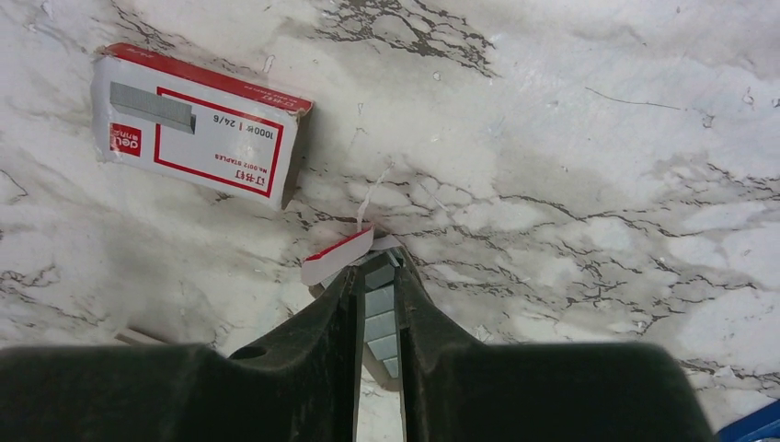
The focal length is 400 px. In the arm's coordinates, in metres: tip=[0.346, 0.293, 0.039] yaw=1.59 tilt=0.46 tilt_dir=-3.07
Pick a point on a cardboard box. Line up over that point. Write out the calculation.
Cardboard box: pixel (199, 126)
Going straight down, the gripper lands at: (379, 260)
Offset right in the image ≈ -0.059 m
Offset up in the image ≈ 0.054 m
Image right, in the arm's axes = (cos(yaw), sin(yaw)) = (cos(1.59), sin(1.59)) = (-0.019, 1.000)
Image up, in the arm's axes = (-sin(yaw), cos(yaw)) = (-1.000, -0.019)
Move = offset right * image right + offset up * image up = -0.059 * (-0.019, 1.000) + 0.054 * (-1.000, -0.019) = (-0.053, -0.060) m
Goal = tip + move = (0.346, 0.293) + (-0.053, -0.060) = (0.293, 0.233) m
Distance to move = sqrt((-0.053)^2 + (-0.060)^2) = 0.080 m
Lined up before moving (within 0.02 m)? 0.080 >= 0.02, so no
